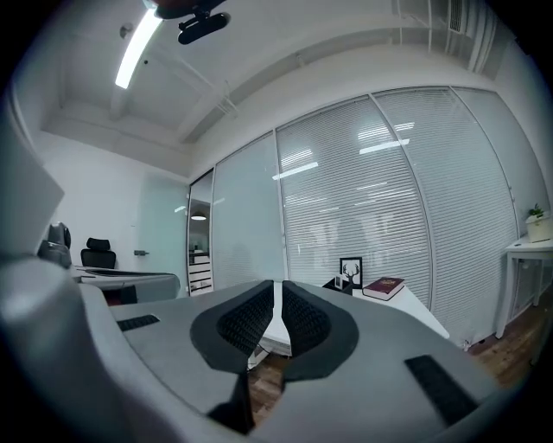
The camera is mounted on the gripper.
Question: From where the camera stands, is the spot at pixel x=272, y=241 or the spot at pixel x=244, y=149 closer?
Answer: The spot at pixel x=272, y=241.

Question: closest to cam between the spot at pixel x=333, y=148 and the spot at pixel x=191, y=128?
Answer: The spot at pixel x=333, y=148.

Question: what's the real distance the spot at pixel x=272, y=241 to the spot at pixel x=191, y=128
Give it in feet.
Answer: 9.2 feet.

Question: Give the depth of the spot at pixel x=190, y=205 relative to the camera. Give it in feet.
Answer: 7.9 feet.

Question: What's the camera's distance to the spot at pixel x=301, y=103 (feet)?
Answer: 3.9 feet.

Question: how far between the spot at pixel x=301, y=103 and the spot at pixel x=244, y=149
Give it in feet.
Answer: 2.9 feet.

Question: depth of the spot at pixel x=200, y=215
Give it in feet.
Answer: 7.2 feet.

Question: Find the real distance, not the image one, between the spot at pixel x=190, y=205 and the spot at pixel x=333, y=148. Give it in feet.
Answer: 8.9 feet.

